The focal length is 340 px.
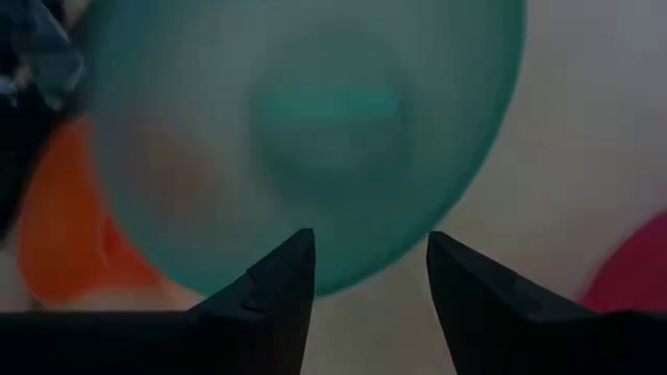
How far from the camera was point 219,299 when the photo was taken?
2.50 inches

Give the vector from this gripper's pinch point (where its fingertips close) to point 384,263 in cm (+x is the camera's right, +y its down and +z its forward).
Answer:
(1.1, 1.5, 4.5)

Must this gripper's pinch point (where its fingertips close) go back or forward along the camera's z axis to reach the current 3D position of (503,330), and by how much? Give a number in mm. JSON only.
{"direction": "back", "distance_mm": 46}

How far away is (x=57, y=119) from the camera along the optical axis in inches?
11.35

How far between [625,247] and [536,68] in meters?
0.08

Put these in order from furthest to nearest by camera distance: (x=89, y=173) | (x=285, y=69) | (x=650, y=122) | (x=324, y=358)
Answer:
(x=89, y=173) → (x=285, y=69) → (x=324, y=358) → (x=650, y=122)

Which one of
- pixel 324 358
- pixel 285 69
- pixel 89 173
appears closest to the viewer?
pixel 324 358

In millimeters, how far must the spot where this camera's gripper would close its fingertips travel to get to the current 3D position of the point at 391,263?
48

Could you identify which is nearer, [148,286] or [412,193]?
[412,193]

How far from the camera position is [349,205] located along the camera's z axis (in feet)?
0.55

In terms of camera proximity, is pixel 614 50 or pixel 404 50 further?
pixel 404 50

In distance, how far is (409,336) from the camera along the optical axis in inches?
5.60

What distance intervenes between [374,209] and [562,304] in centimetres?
10.4

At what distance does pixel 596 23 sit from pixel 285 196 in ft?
0.53

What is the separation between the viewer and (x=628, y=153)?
124 millimetres

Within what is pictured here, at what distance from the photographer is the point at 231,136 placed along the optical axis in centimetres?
20.9

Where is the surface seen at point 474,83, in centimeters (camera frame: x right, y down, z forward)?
(6.3, -4.8, 15.5)

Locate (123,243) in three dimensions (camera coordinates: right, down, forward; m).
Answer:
(-0.144, 0.037, 0.227)

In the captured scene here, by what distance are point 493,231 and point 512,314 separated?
0.08 m

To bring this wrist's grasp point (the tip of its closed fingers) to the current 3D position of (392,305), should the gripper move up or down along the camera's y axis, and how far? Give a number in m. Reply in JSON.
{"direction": "down", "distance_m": 0.033}

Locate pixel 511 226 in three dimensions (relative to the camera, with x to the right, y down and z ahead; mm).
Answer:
(70, 15, 136)

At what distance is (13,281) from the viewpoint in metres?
0.29

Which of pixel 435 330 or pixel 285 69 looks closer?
pixel 435 330

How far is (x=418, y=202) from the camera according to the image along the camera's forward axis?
0.15 metres

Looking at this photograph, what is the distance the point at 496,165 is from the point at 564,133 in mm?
28

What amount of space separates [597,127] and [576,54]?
34 mm

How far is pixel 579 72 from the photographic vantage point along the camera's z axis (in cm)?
13.8
